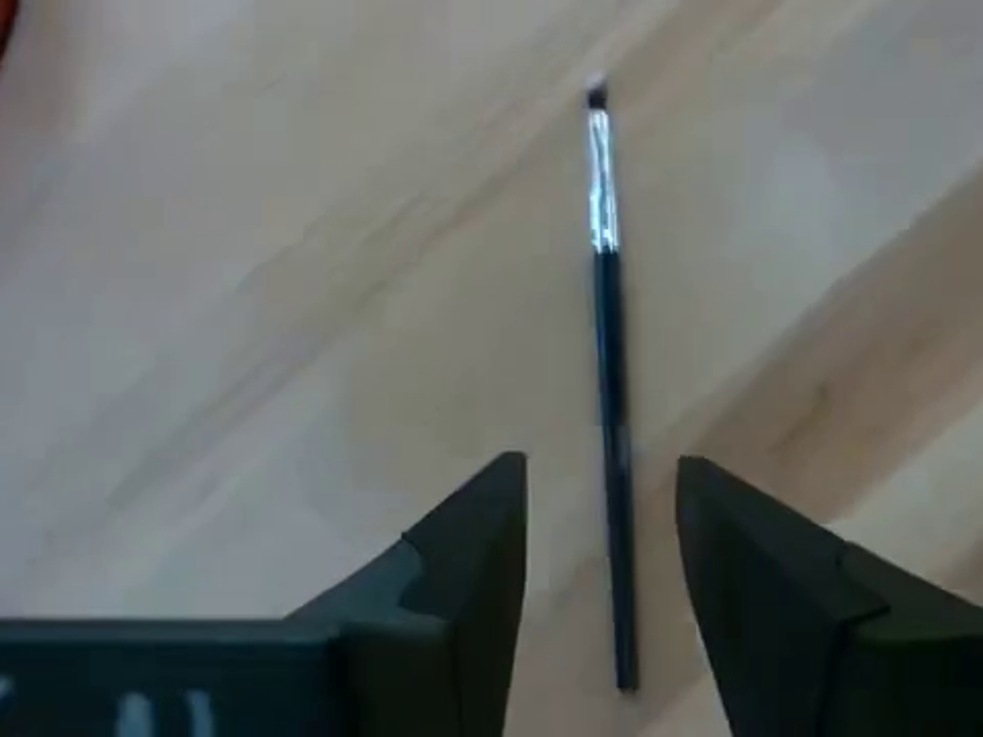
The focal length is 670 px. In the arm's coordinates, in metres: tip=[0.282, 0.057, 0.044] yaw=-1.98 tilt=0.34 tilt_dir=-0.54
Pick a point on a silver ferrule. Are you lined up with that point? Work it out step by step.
Silver ferrule: pixel (605, 234)
Going straight down, the gripper lands at: (589, 455)
Error right in the picture: about 0.002 m
Error up in the picture: about 0.050 m
Picture right, in the arm's axes = (cos(yaw), sin(yaw)) = (cos(-1.98), sin(-1.98)) = (-0.398, -0.917)
Picture up, in the arm's axes = (-sin(yaw), cos(yaw)) = (0.917, -0.398)
Move = error right * picture right + error up * picture up = 0.002 * (-0.398, -0.917) + 0.050 * (0.917, -0.398) = (0.045, -0.022) m
New position = tip + move = (0.282, 0.057) + (0.045, -0.022) = (0.327, 0.035) m
Length of the move = sqrt(0.045^2 + (-0.022)^2) = 0.050 m
Lined up (within 0.02 m)? 0.050 >= 0.02, so no
